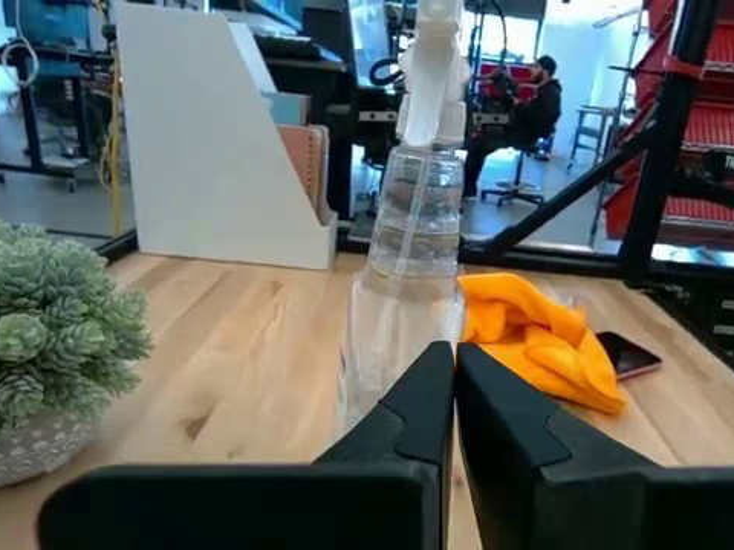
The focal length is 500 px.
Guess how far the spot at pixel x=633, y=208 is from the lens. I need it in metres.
0.707 metres
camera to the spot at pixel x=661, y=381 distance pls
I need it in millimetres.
453 millimetres
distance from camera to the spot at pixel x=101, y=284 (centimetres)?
31.6 centimetres
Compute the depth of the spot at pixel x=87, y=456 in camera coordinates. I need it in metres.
0.333 metres
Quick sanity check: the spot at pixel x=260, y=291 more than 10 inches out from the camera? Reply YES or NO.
YES
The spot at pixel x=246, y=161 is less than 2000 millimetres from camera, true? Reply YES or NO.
YES
